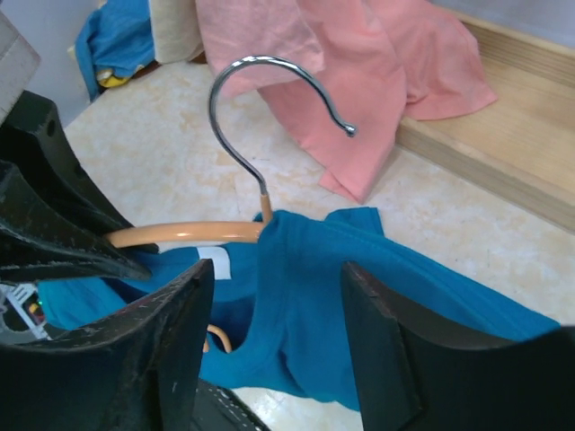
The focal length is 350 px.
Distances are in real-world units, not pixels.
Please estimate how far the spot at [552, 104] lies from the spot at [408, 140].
0.227 meters
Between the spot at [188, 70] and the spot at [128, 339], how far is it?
0.711 meters
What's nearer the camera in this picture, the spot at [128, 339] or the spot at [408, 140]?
The spot at [128, 339]
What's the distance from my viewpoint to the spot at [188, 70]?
0.687 meters
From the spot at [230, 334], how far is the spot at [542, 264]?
0.408 meters
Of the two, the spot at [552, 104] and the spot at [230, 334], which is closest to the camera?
The spot at [230, 334]
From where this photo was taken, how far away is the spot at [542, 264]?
0.436 meters
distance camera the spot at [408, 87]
0.536 meters
